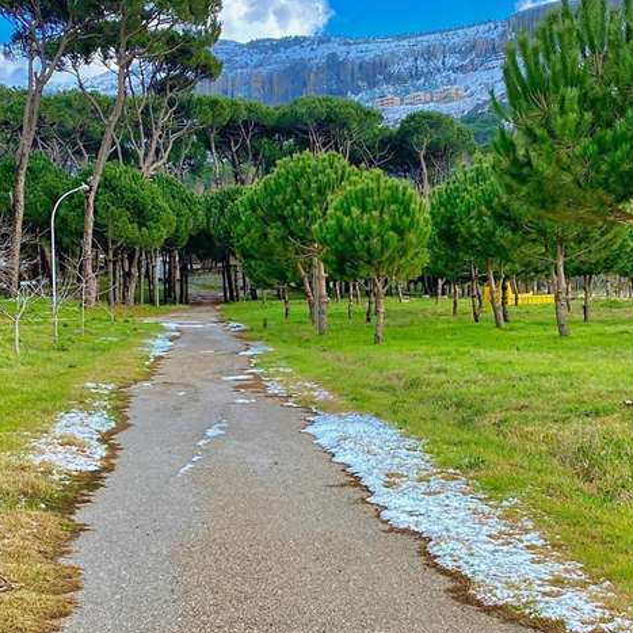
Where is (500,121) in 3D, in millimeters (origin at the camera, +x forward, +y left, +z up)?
(14377, -3655, 3869)

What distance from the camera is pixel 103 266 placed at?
73.7 meters

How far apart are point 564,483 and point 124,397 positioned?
41.5ft

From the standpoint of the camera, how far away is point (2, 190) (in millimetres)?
56807

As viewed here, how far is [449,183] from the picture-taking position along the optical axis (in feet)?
144

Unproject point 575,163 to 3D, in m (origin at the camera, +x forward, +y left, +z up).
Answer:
(13.03, -4.66, 2.76)

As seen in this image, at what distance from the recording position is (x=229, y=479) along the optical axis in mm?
11115

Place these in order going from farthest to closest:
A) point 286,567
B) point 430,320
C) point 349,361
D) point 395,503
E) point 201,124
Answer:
point 201,124, point 430,320, point 349,361, point 395,503, point 286,567

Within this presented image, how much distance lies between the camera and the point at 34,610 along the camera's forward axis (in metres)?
6.42

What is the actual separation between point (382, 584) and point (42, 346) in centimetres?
2553

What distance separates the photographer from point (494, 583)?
685cm

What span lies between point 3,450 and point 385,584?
7.97 meters

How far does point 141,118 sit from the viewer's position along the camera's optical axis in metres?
64.8

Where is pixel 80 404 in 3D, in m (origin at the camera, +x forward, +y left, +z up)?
(17.79, 5.61, -2.09)

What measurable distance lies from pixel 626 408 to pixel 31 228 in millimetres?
58333

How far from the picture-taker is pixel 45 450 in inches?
500

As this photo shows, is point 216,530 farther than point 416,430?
No

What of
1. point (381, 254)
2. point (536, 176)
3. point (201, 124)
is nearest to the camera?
point (536, 176)

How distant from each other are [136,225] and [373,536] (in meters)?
52.5

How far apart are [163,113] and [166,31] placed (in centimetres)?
1489

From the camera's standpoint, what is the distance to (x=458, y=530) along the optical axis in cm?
844

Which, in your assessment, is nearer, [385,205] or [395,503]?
[395,503]

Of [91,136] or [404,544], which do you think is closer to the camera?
[404,544]
